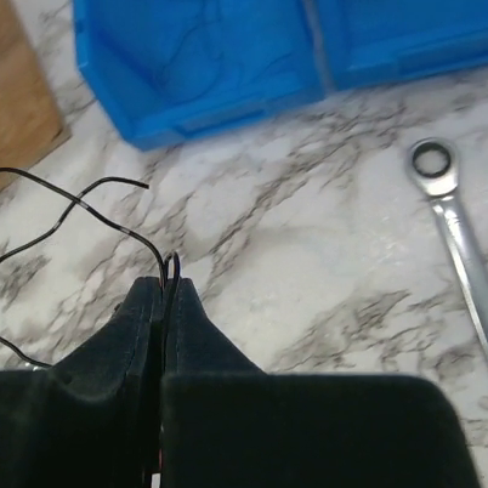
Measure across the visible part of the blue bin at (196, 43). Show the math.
Physical span ~ 15.1 cm
Edge pixels: (76, 49), (301, 2)
Span in pixels = sqrt((301 - 76)**2 + (49 - 2)**2) = 230 px
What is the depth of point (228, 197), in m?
0.387
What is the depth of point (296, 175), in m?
0.367
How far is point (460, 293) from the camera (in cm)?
31.1
